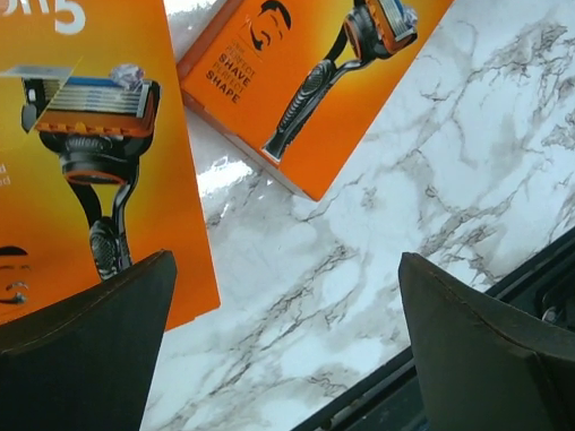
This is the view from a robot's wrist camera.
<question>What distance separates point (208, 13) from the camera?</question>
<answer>It's 21.8 centimeters away.</answer>
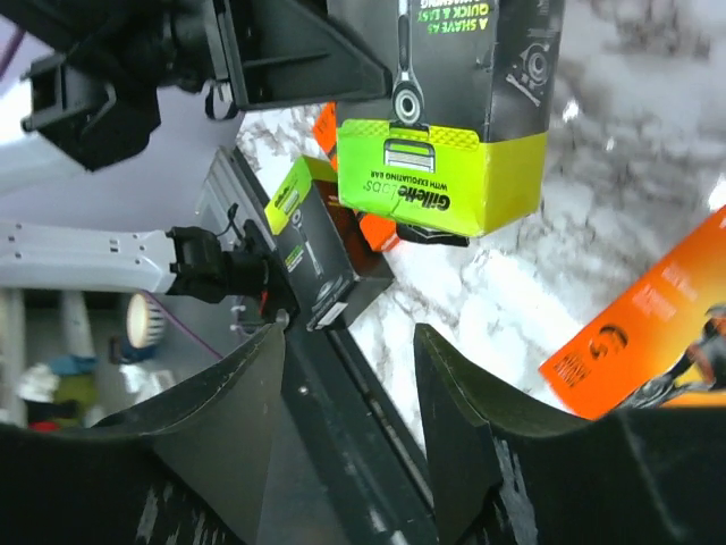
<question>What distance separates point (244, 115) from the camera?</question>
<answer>It's 77.0 centimeters away.</answer>
